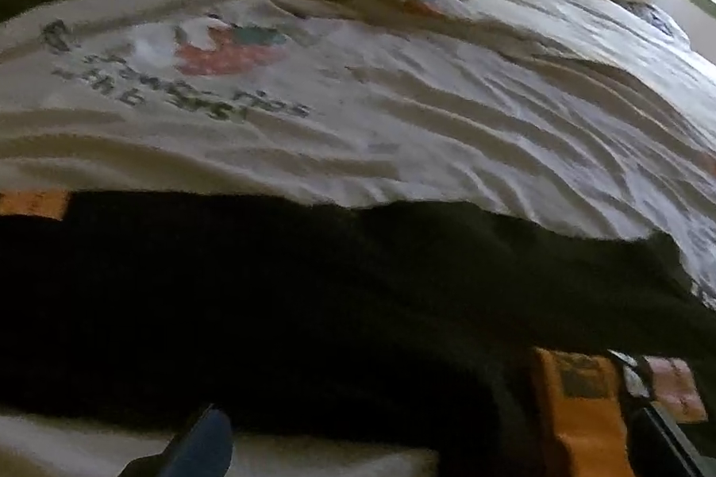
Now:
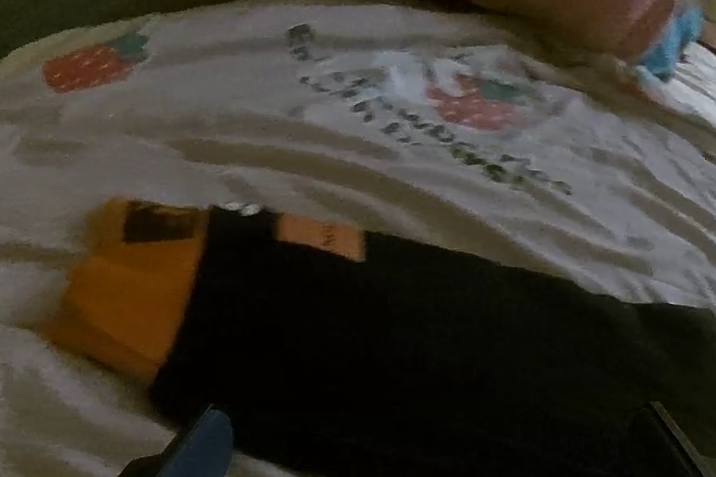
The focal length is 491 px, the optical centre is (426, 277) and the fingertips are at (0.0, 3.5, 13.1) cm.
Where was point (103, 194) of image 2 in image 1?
out of view
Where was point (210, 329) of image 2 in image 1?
out of view
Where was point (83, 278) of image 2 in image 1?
out of view
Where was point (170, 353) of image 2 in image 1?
out of view
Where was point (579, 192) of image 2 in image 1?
[319, 111]
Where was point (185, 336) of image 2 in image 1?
out of view
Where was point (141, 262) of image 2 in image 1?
out of view
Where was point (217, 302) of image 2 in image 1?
out of view
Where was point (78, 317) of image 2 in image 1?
out of view
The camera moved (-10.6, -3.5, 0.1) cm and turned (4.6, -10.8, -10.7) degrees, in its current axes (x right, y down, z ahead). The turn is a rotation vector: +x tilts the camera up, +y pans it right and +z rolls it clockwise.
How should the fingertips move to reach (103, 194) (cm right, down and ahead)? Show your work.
Same point in image 1: out of view, so can't triangulate
Depth ~ 19.9 cm
Right of the camera ~ -15.7 cm
Down from the camera ~ -4.1 cm
Offset = (right, down, depth) - fingertips = (-15.7, -4.1, 19.9) - (0.0, 3.5, 13.1) = (-15.7, -7.6, 6.8) cm
Would closing now pinch that exact spot? no
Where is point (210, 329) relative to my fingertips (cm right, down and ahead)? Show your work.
Same point in image 1: out of view, so can't triangulate
Depth ~ 16.9 cm
Right of the camera ~ -8.0 cm
Down from the camera ~ 1.9 cm
Offset = (right, down, depth) - fingertips = (-8.0, 1.9, 16.9) - (0.0, 3.5, 13.1) = (-8.0, -1.6, 3.8) cm
Would closing now pinch that exact spot? no
